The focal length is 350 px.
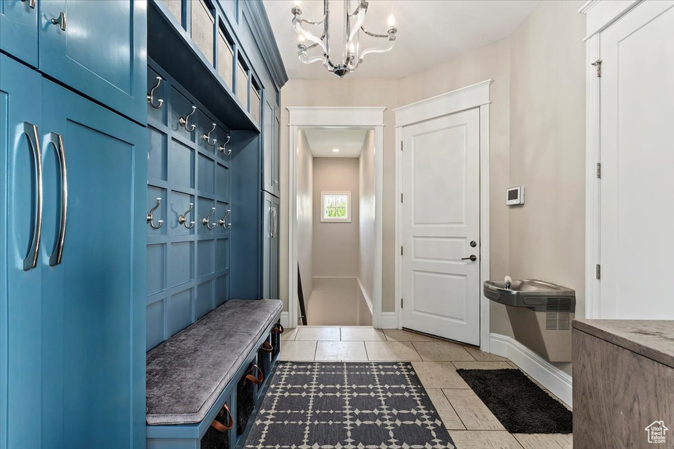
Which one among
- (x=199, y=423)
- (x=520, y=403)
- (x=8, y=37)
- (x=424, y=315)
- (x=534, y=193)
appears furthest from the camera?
(x=424, y=315)

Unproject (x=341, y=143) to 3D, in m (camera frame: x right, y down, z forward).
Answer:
(0.09, -1.53, 6.58)

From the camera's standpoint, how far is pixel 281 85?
3615 mm

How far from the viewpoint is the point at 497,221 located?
120 inches

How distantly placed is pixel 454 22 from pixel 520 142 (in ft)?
3.61

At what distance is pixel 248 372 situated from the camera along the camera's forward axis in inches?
71.0

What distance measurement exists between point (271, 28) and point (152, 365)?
259cm

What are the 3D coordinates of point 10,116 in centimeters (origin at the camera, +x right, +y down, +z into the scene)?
(-54, -18, 57)

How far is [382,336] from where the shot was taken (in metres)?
3.47

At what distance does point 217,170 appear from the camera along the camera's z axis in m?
2.36

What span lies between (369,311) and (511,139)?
3244mm

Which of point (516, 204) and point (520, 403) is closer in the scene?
point (520, 403)

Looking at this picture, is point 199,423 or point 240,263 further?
point 240,263

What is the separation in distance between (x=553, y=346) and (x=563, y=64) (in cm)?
181

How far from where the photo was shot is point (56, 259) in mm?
667

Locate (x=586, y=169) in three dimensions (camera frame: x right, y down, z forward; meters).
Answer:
(1.45, -0.32, 2.02)

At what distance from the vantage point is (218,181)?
7.83 ft

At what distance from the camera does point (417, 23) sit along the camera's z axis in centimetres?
277

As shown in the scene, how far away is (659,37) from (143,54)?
212 cm

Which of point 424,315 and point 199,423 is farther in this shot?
point 424,315

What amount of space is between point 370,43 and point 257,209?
1824 mm

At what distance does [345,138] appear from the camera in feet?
20.2

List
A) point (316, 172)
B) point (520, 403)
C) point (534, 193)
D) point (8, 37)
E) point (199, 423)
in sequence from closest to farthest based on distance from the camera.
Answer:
point (8, 37) → point (199, 423) → point (520, 403) → point (534, 193) → point (316, 172)
